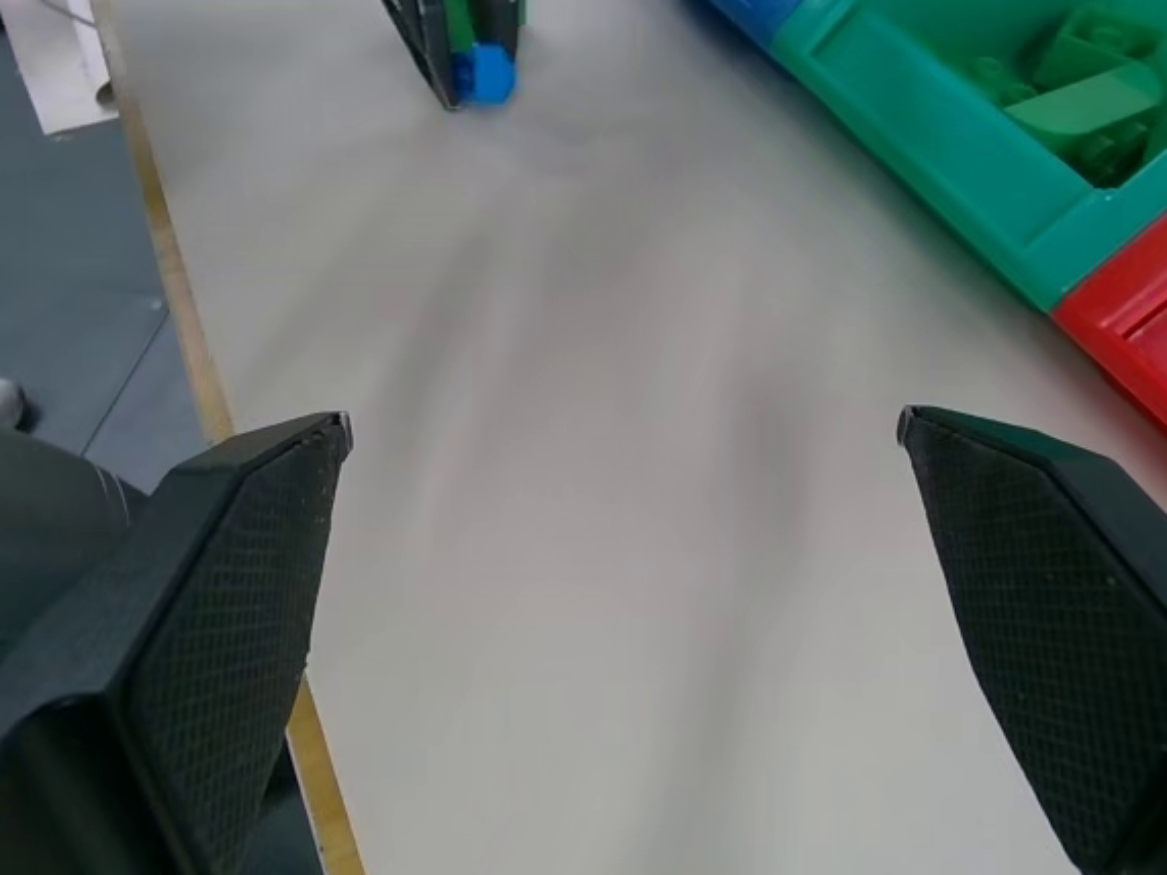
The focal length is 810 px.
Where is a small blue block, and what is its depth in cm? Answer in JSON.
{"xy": [483, 72], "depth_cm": 25.3}
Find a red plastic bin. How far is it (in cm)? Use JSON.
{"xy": [1163, 313], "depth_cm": 18.7}
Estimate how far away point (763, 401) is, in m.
0.21
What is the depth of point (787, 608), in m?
0.17
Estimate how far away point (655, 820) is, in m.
0.15
